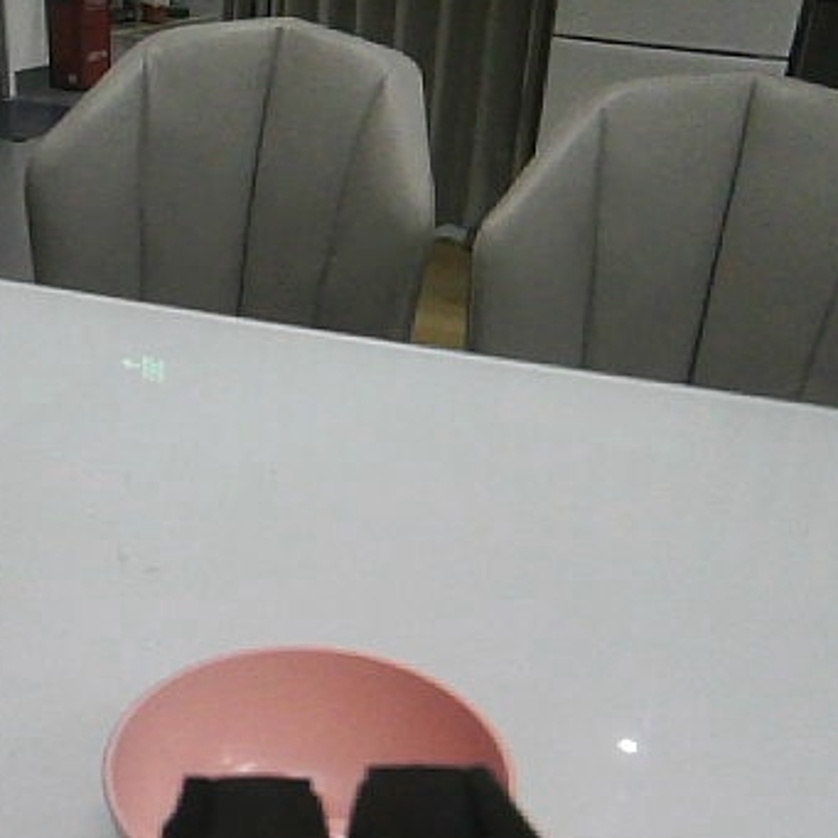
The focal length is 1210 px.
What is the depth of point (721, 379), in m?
1.291
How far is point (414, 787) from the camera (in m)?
0.102
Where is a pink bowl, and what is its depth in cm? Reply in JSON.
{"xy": [308, 713], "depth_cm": 46.2}
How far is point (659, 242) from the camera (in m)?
1.277
